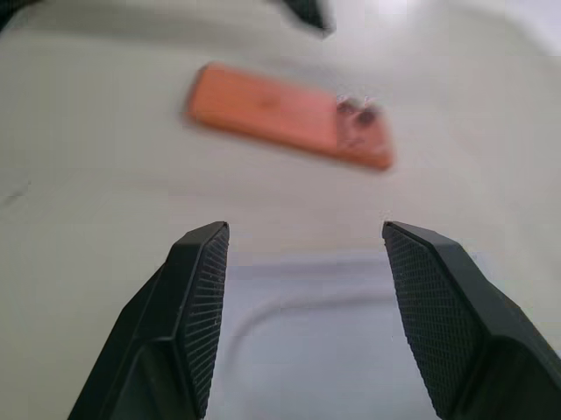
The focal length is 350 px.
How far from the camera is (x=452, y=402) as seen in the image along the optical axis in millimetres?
64

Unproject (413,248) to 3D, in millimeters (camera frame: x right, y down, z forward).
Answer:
(32, 9, 82)

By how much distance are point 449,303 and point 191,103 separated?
0.222m

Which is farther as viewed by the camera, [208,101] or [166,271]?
[208,101]

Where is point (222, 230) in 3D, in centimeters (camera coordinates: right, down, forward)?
(-1.5, 0.6, 9.5)

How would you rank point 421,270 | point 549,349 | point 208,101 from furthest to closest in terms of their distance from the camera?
1. point 208,101
2. point 421,270
3. point 549,349

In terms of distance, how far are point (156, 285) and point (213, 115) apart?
0.636ft

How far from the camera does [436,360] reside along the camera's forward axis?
69 mm

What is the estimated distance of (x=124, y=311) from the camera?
0.062 m

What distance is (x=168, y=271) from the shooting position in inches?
2.70

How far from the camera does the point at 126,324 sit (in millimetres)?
61

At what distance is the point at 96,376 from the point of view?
0.055 m

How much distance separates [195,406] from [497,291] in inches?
2.38

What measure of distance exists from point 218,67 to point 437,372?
0.269m

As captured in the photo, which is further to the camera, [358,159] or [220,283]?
[358,159]

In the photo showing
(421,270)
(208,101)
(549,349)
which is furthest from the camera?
(208,101)

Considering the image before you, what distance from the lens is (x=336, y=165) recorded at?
0.250 metres

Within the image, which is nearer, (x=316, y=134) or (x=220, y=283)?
(x=220, y=283)

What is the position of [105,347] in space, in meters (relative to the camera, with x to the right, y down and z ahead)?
(-0.029, 0.024, 0.058)

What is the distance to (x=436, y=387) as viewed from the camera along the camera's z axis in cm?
7.0

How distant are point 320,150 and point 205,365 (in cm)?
20.1

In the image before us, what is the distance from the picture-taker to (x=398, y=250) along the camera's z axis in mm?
92
